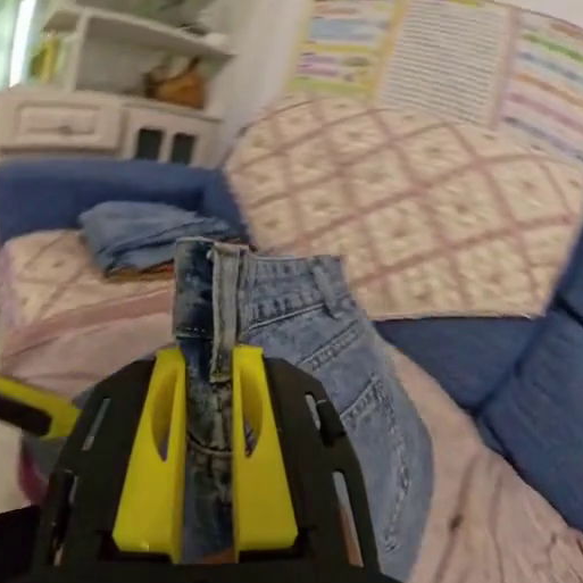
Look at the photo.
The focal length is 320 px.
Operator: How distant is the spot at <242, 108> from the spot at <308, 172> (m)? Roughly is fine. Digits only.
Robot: 1.1
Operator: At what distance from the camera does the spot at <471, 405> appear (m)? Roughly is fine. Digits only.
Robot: 0.9
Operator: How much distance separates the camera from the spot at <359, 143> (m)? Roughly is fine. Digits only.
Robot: 1.2
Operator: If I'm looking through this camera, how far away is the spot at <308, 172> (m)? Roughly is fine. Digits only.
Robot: 1.2
